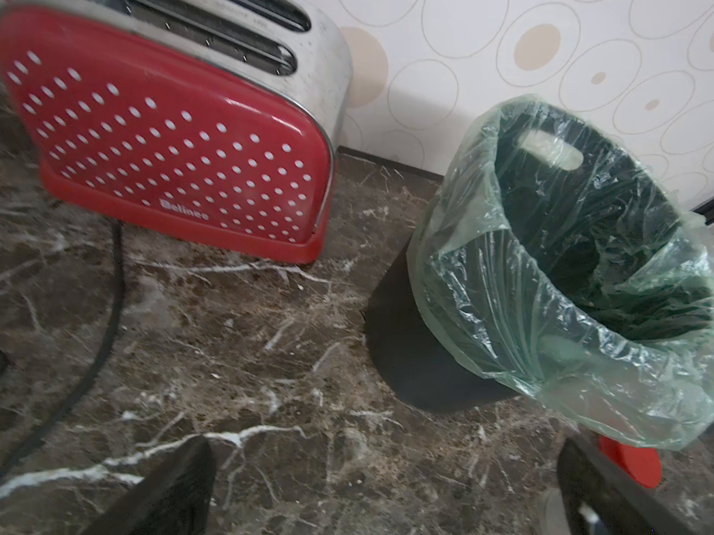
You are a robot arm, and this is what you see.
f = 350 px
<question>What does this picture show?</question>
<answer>A red toaster with white dots and a dark bin with a green liner stand on a dark marbled counter against a wall with a circle pattern.</answer>
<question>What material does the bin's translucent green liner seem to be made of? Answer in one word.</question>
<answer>Plastic</answer>
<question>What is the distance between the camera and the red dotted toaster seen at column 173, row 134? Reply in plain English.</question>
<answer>It's 276 millimeters away.</answer>
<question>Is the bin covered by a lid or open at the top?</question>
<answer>Open at the top</answer>
